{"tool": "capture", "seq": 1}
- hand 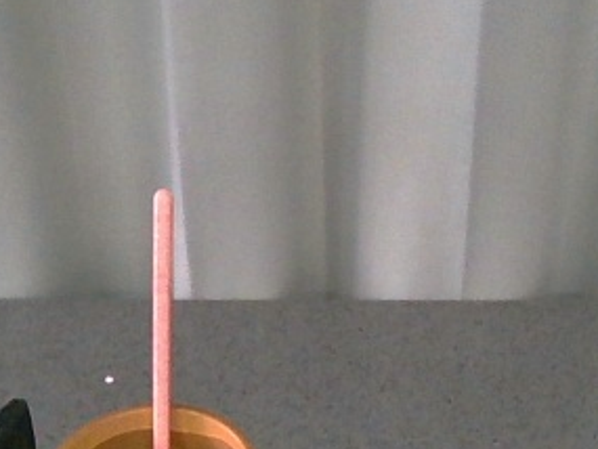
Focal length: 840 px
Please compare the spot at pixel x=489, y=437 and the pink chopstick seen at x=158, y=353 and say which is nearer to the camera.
The pink chopstick seen at x=158, y=353
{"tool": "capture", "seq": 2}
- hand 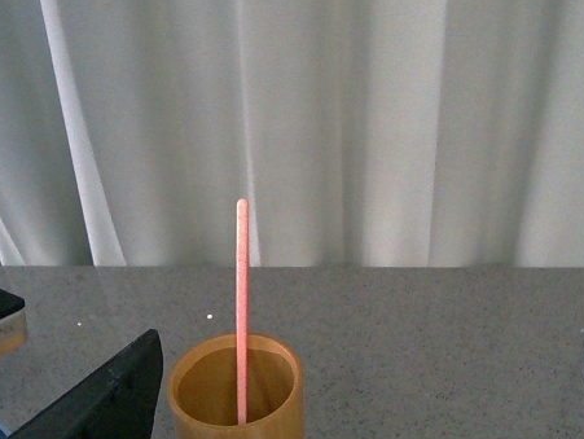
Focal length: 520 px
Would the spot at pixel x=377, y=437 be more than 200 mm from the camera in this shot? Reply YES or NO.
YES
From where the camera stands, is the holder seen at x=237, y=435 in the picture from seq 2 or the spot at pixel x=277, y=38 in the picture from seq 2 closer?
The holder seen at x=237, y=435 in the picture from seq 2
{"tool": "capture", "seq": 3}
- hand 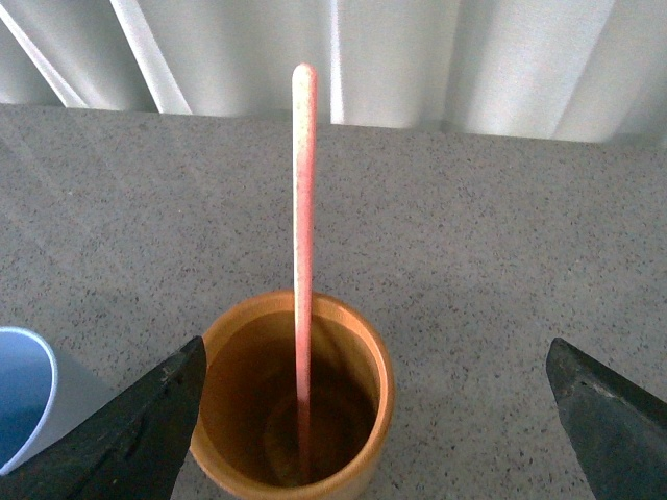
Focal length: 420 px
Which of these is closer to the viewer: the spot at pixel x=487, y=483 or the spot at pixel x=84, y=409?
The spot at pixel x=84, y=409
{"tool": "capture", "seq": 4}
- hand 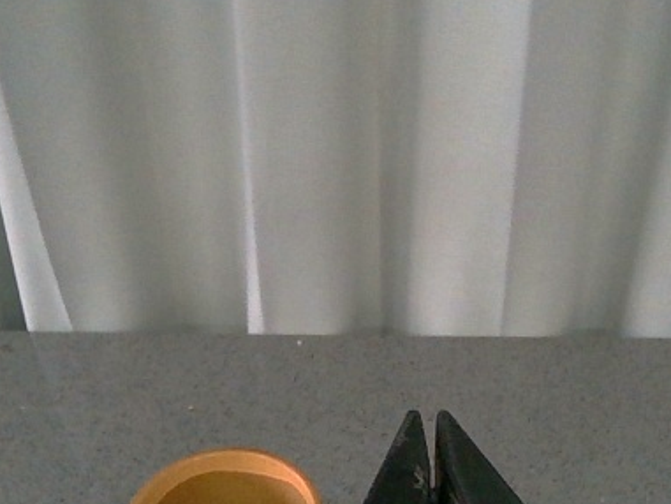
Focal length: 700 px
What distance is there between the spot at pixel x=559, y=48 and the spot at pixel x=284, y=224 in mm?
241 mm
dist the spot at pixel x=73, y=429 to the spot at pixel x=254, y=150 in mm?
246 mm
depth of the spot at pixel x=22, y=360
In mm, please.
593 mm
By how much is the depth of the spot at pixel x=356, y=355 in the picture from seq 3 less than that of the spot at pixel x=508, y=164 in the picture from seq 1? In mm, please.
399 mm
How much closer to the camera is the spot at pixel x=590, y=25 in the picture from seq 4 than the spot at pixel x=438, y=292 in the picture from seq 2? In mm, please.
103 mm
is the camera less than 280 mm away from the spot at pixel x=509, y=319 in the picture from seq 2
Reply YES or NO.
NO
